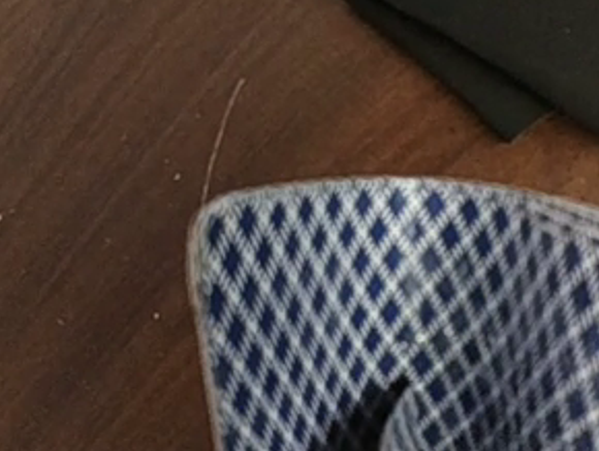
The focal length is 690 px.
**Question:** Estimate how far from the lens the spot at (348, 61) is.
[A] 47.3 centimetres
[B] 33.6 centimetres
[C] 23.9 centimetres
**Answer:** [C]

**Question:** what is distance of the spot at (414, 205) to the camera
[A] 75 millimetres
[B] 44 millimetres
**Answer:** [A]

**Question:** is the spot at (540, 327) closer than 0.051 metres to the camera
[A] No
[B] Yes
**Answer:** [A]

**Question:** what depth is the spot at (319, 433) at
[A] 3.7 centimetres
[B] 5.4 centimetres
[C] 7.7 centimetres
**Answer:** [C]

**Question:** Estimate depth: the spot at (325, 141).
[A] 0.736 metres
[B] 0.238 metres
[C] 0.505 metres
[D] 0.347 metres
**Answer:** [B]

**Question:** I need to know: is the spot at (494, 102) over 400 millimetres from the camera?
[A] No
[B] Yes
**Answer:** [A]

